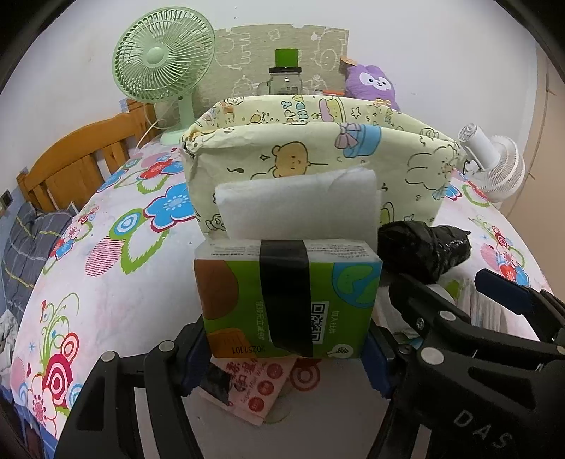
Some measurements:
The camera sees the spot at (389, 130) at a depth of 0.103 m.
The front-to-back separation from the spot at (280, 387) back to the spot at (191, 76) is 0.191 m.
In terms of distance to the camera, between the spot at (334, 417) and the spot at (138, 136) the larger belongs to the spot at (138, 136).
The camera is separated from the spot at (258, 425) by 0.085 m.
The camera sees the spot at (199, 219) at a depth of 0.137 m.
